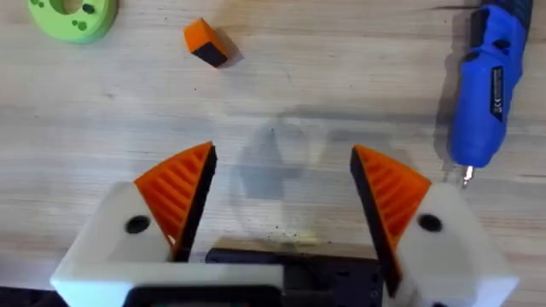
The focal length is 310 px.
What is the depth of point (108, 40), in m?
0.347
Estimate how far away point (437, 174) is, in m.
0.340
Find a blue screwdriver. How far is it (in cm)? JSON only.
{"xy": [489, 81], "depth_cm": 28.9}
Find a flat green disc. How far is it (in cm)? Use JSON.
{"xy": [74, 15], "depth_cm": 32.7}
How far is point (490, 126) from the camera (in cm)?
29.1
